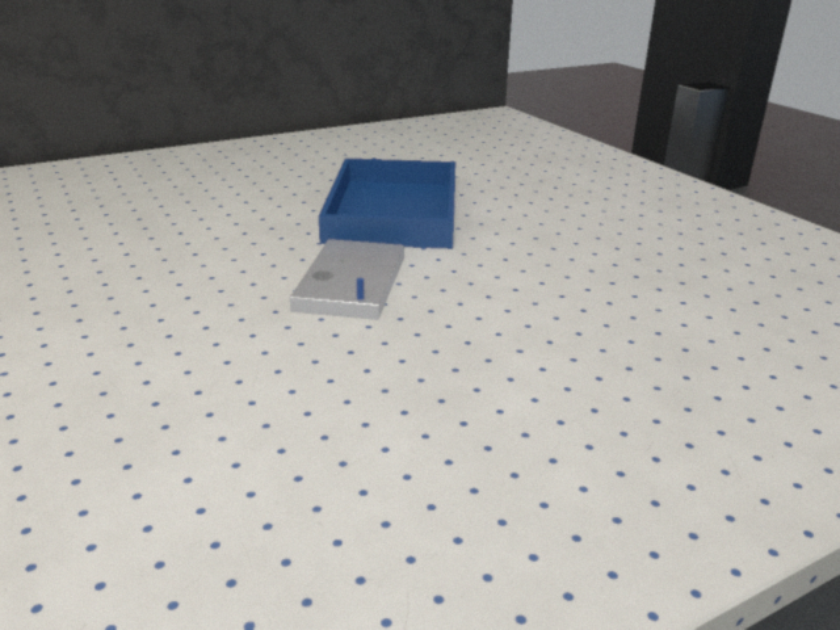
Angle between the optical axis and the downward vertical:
61 degrees
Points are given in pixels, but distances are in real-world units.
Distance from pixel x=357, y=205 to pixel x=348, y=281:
213 millimetres
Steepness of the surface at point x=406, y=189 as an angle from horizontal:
1 degree
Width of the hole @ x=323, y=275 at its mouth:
19 millimetres
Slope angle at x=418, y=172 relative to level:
90 degrees
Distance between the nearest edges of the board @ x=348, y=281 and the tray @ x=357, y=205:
19 millimetres
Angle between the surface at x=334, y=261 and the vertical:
89 degrees
